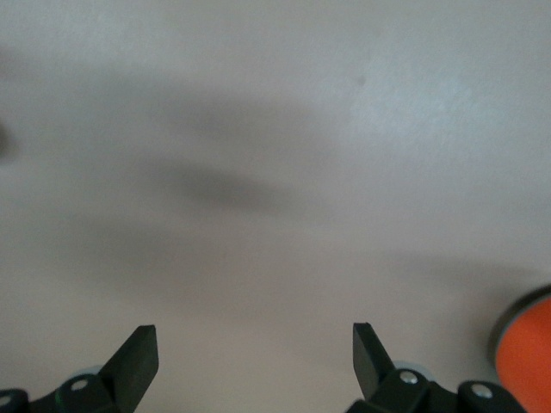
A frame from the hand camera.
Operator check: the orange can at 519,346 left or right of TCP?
right
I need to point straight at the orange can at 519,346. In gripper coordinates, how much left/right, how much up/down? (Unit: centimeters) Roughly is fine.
right 28, then down 12
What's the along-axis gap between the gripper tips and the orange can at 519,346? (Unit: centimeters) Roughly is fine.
19
